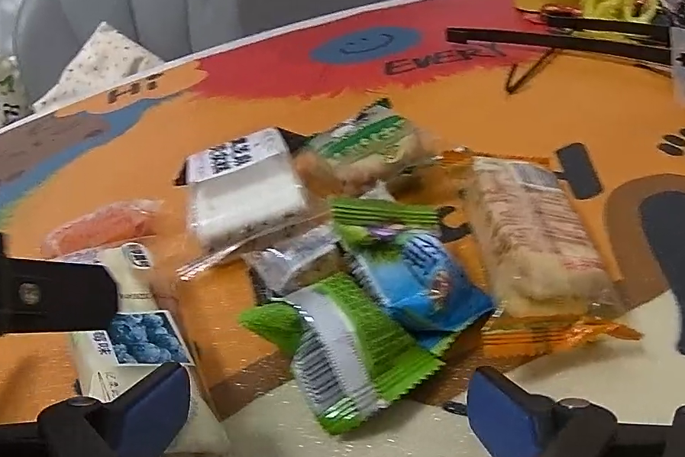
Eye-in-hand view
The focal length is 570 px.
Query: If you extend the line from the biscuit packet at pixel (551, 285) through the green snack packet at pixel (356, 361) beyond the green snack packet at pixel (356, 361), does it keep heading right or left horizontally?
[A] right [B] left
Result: [B] left
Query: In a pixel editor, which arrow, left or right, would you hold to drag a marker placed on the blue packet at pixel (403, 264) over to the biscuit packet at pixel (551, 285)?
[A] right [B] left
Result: [A] right
